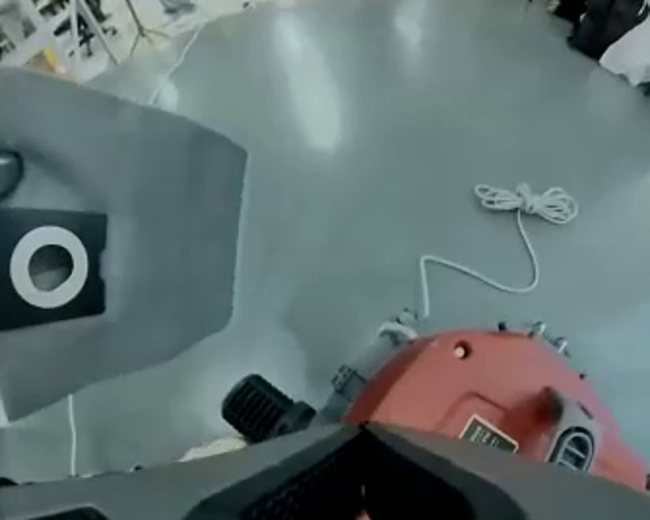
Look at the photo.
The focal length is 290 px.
Distance of the point at 249,88 from the lens (m)? Number only.
1.017

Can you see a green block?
Nope

Point to a red vacuum cleaner, then give the depth in m.
493,396, 0.164 m

From the camera, how far is the point at 484,422 (m)? Number only.
0.160

